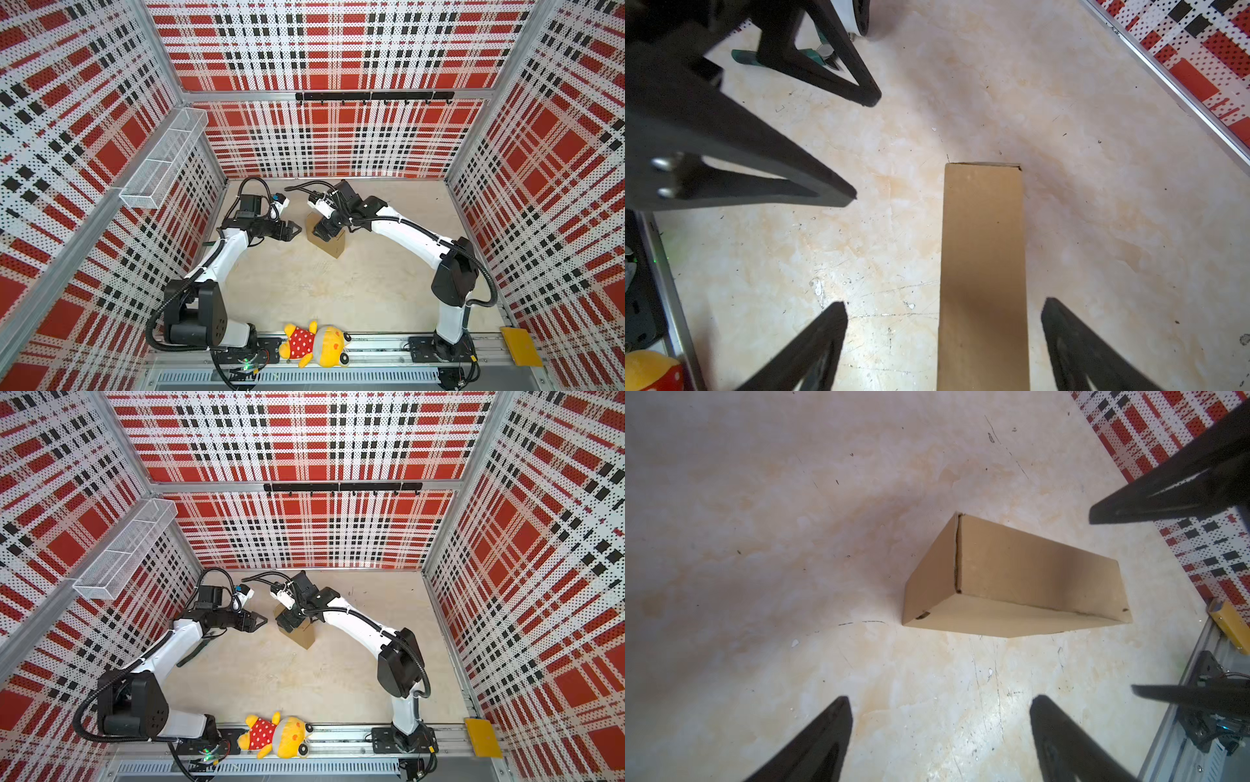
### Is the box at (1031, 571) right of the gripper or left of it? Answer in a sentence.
I'm going with right.

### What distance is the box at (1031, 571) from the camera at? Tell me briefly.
Estimated at 14.5 cm.

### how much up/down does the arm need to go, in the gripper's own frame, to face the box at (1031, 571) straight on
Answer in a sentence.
The box at (1031, 571) is 3.0 cm up.

